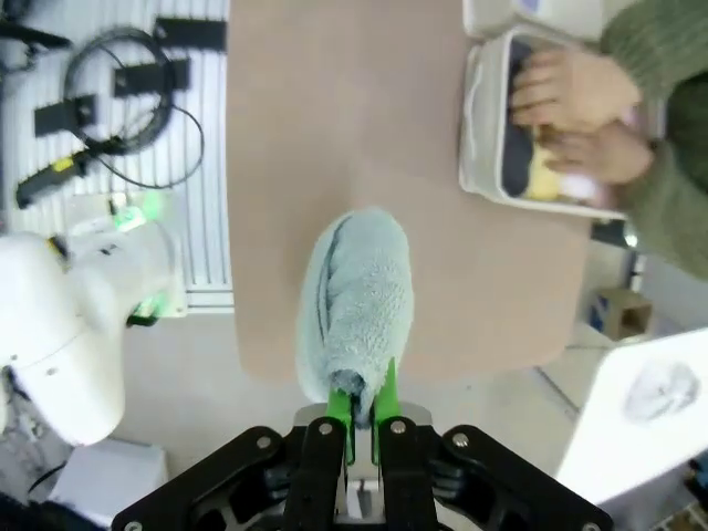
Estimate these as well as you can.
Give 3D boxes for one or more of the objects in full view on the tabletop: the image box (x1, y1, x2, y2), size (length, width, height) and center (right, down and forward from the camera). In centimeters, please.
white plastic bin: [459, 24, 625, 219], [23.4, 20.3, 12.5], [25.4, -19.9, 49.3] cm

